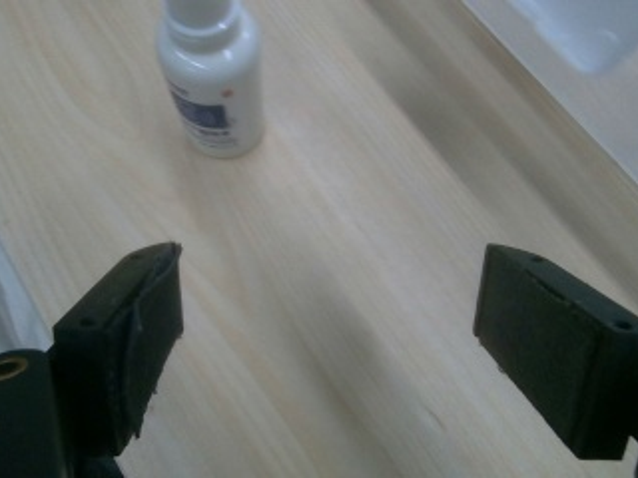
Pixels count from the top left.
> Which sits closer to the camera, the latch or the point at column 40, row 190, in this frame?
Not in frame
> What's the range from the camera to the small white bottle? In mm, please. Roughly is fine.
121
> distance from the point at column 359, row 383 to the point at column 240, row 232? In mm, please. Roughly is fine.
68
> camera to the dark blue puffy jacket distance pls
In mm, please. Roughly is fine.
Can't see any dark blue puffy jacket
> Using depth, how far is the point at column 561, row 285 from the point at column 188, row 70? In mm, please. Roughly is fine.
104
